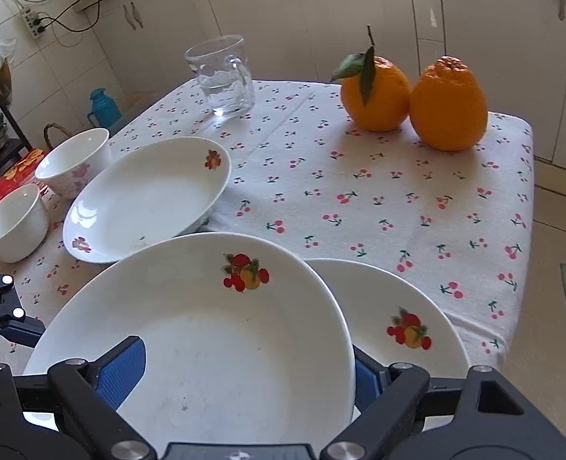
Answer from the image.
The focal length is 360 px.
Is the point at (38, 293) less than 20 cm from the camera? Return a boolean.

false

Distance from camera to the point at (187, 232): does it exceed 20 cm? Return a boolean.

true

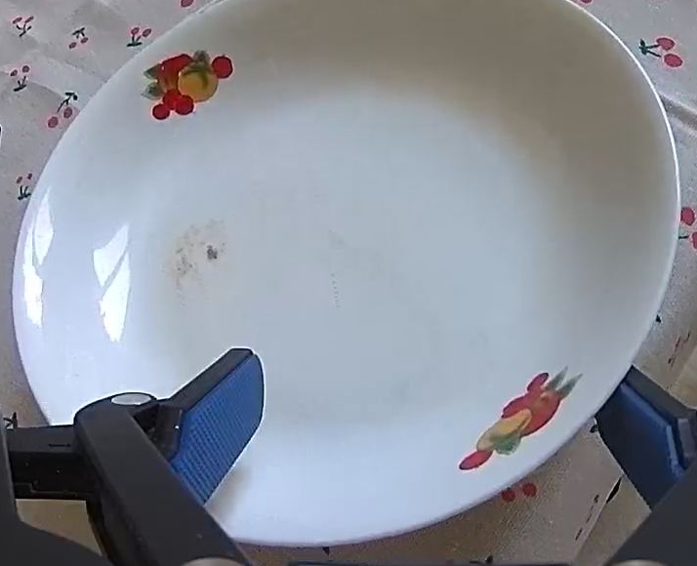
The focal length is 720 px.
Is the point at (540, 341) less than 28 cm from the camera? Return a boolean.

true

Distance from camera to the point at (444, 430): does it exceed 6.6 cm? Return a boolean.

true

